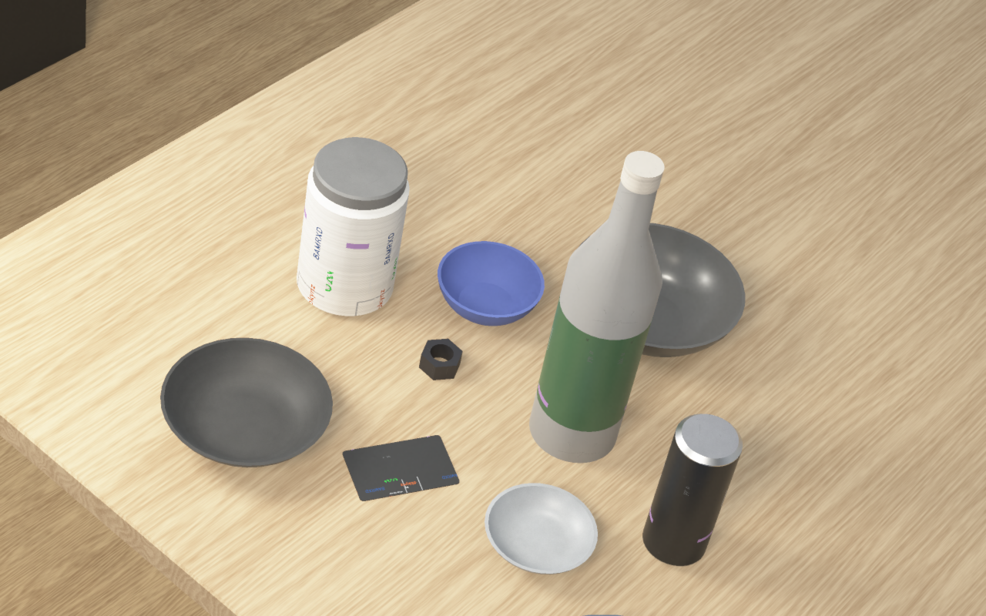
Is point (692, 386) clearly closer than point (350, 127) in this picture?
Yes

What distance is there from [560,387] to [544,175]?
0.360m

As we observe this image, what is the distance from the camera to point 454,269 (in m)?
1.816

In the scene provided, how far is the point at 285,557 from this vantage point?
1.585m

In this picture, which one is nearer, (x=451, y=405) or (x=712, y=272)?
(x=451, y=405)

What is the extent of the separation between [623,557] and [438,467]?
0.170m

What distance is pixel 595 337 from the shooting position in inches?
62.76

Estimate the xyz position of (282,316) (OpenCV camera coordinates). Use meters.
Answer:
(-0.183, 0.007, 1.768)

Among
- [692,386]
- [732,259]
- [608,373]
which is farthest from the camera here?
[732,259]

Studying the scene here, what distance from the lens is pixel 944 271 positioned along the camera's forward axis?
1.941m

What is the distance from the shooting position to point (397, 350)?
1.759 meters

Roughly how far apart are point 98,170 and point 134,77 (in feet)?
0.776

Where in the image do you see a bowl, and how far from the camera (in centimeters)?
(490, 282), 183.0 centimeters

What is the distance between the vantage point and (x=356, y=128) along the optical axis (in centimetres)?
195.8

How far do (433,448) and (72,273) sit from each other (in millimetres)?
357

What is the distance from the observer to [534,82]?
2.049m

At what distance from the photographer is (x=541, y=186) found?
6.362 ft

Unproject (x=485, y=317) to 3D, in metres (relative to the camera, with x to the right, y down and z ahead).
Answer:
(-0.006, 0.008, 1.759)
